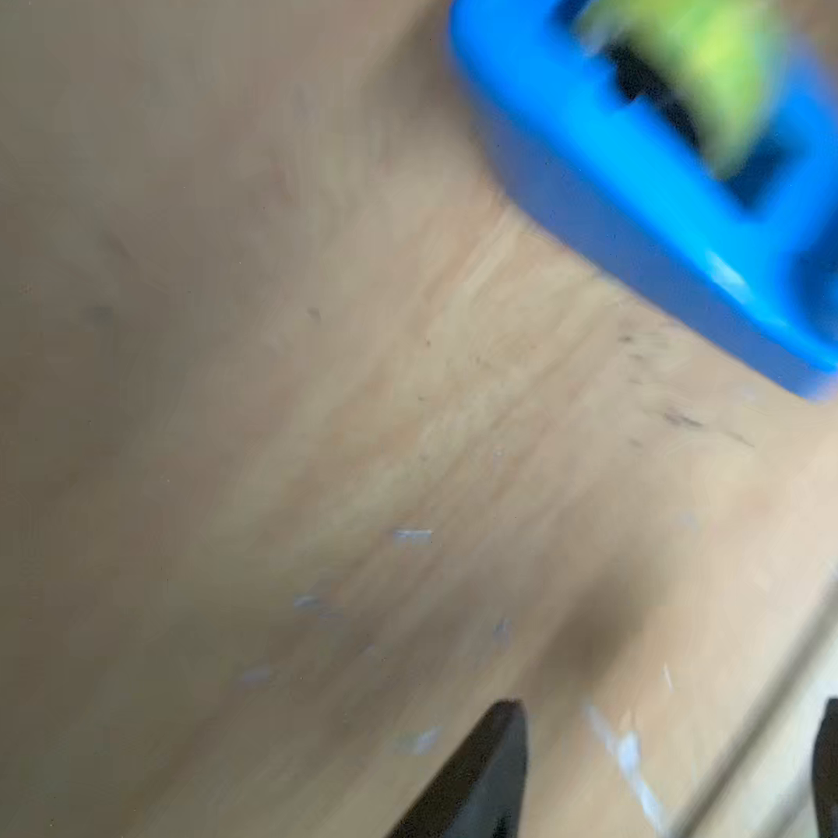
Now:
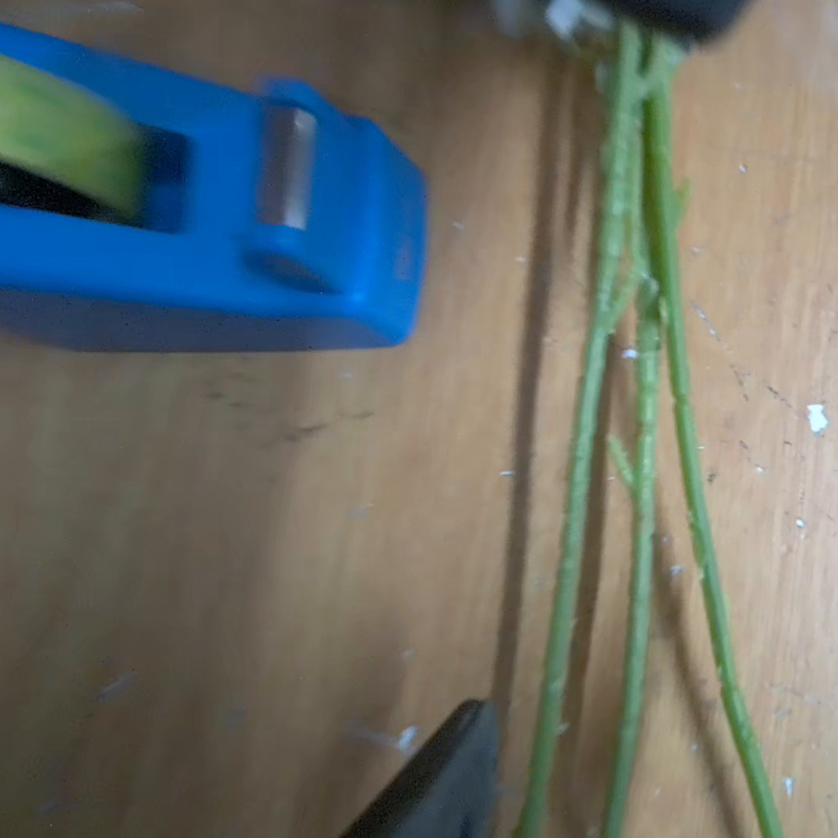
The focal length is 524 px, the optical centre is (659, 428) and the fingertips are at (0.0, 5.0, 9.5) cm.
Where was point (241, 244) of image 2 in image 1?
[808, 271]
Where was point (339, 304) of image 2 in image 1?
[831, 362]
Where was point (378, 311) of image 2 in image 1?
out of view
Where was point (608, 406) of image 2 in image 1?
out of view
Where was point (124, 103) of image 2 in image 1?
[787, 93]
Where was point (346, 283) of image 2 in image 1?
out of view
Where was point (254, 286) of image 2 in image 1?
[775, 300]
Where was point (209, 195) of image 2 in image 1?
[792, 205]
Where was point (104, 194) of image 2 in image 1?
[732, 154]
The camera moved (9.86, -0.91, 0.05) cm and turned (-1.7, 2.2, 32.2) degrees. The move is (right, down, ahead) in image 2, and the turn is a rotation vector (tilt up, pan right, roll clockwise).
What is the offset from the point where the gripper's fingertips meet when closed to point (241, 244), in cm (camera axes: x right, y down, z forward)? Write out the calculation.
Match in image 1: (808, 271)
Lens distortion: small
Without the rotation = (808, 271) rotated by (1.7, -2.2, -32.2) degrees = (678, 205)
Disparity in x = 678 − 241 = 437 px
Pixels from centre = 678 − 659 = 19 px
Depth = (focal length × move right − pixels from centre × move ahead) ÷ disparity = (524 × 9.86 − 19 × 0.05) ÷ 437 = (5166.64 − 0.95) ÷ 437 = 5165.69 ÷ 437 = 11.8 cm
Right of the camera ≈ -9.5 cm
Down from the camera ≈ -3.9 cm
Offset = (right, down, depth) − fingertips = (-9.5, -3.9, 11.8) − (0.0, 5.0, 9.5) = (-9.5, -8.9, 2.3) cm
If I closed now, would that point be between the fingertips? no
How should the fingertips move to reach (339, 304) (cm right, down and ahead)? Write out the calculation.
Match in image 1: (831, 362)
Lens distortion: small
Without the rotation = (831, 362) rotated by (1.7, -2.2, -32.2) degrees = (746, 272)
Disparity in x = 746 − 339 = 407 px
Pixels from centre = 746 − 659 = 87 px
Depth = (focal length × move right − pixels from centre × move ahead) ÷ disparity = (524 × 9.86 − 87 × 0.05) ÷ 407 = (5166.64 − 4.35) ÷ 407 = 5162.29 ÷ 407 = 12.7 cm
Right of the camera ≈ -7.8 cm
Down from the camera ≈ -2.8 cm
Offset = (right, down, depth) − fingertips = (-7.8, -2.8, 12.7) − (0.0, 5.0, 9.5) = (-7.8, -7.8, 3.2) cm
If I closed now, would that point be between the fingertips? no
